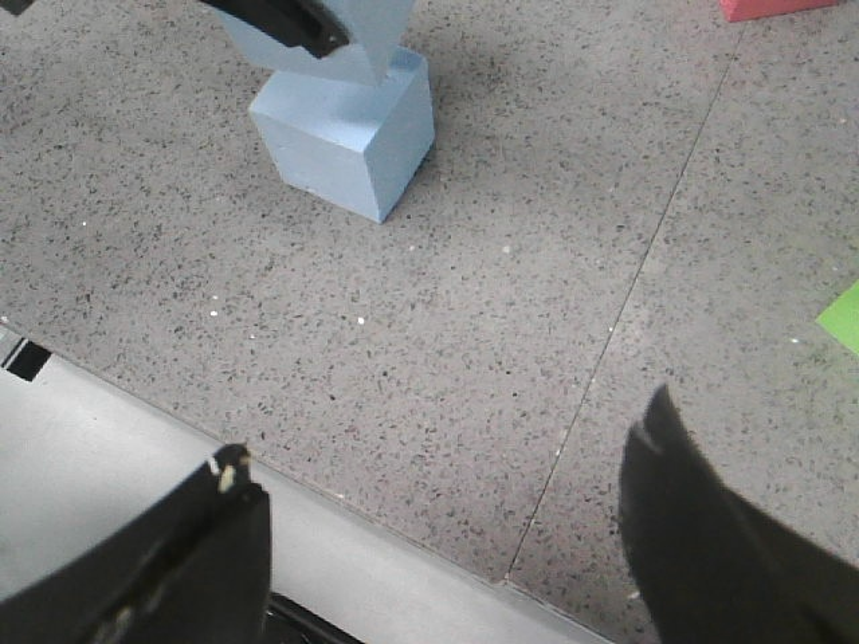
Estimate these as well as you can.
Is the resting block at pixel 352,128 located at the right of the gripper, in this picture?

No

Is the resting block at pixel 352,128 still farther away than 10 centimetres along the line the tool tip is pointing?

Yes

